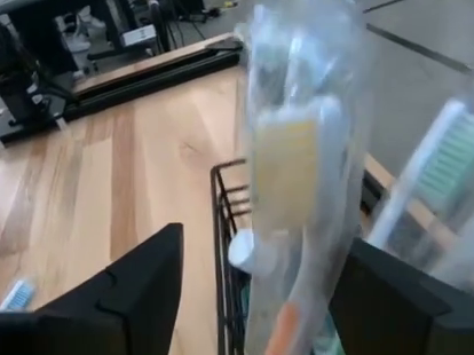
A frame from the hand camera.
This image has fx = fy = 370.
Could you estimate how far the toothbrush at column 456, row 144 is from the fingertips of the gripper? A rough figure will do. 7 centimetres
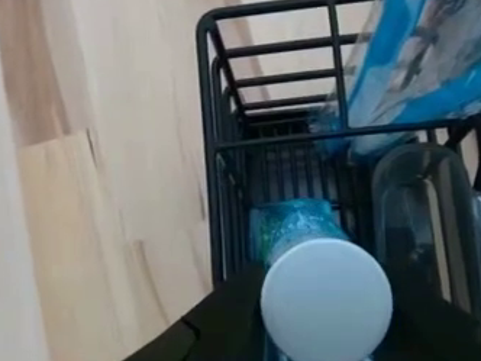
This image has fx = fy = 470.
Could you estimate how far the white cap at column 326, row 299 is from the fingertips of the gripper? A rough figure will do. 3 centimetres
